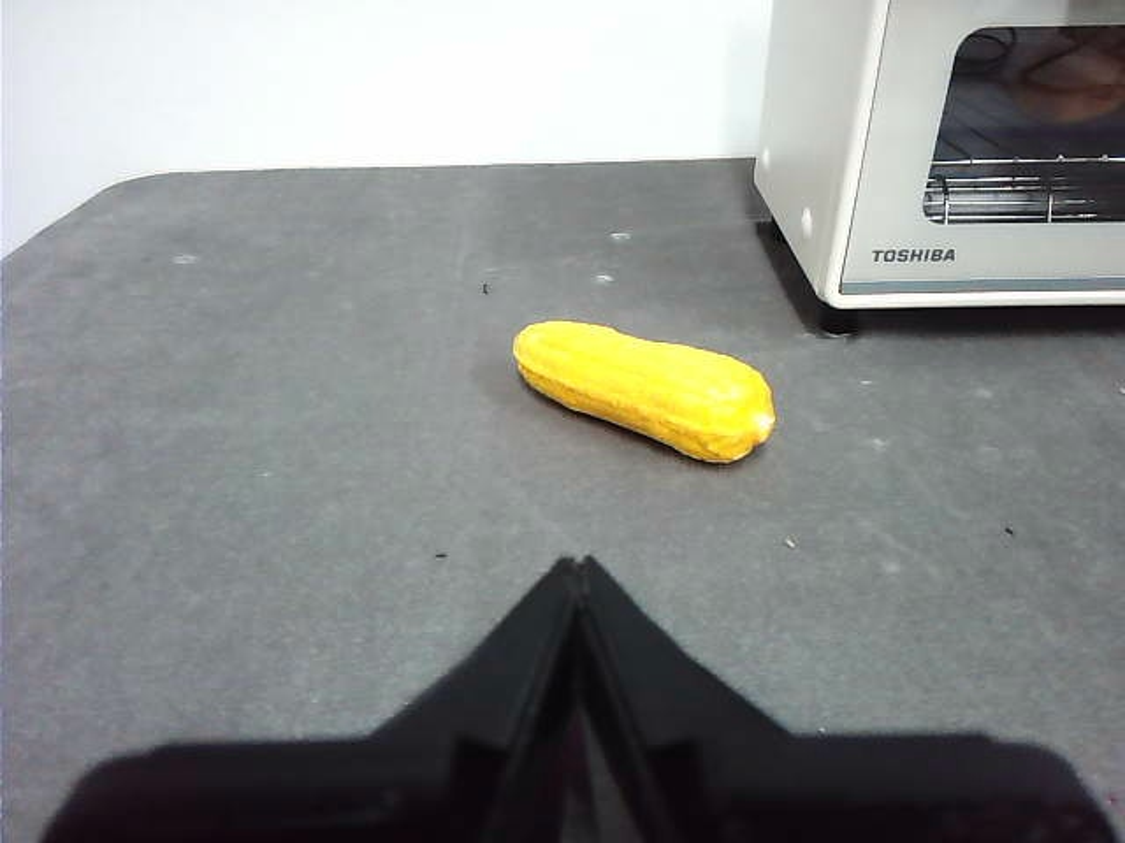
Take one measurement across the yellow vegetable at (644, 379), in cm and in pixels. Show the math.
Physical size ≈ 3.9 cm
Opposite edges: (626, 427), (659, 343)
Size in pixels = √((659 − 626)² + (427 − 343)²) = 90 px
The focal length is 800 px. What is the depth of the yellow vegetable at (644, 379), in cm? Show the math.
Depth = focal length × physical size / size in pixels = 800 × 3.9 / 90 = 34.7 cm
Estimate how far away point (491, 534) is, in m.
0.314
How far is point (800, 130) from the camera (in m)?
0.452
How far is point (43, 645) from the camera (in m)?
0.271
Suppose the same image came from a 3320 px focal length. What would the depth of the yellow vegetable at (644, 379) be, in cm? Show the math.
Depth = focal length × physical size / size in pixels = 3320 × 3.9 / 90 = 143.9 cm
